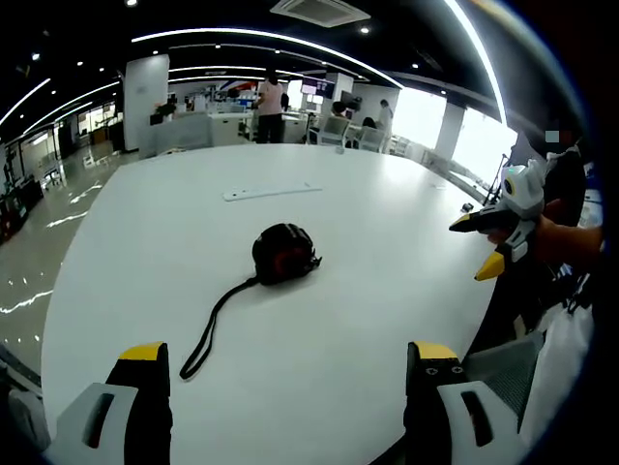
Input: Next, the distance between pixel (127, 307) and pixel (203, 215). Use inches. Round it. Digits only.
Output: 10
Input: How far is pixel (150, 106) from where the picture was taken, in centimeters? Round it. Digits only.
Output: 313
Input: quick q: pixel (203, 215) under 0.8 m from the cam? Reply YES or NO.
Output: YES
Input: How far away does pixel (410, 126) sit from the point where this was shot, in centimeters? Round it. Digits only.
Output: 452
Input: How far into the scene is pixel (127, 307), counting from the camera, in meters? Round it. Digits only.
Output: 0.22
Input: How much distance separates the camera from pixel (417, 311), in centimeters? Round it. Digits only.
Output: 30
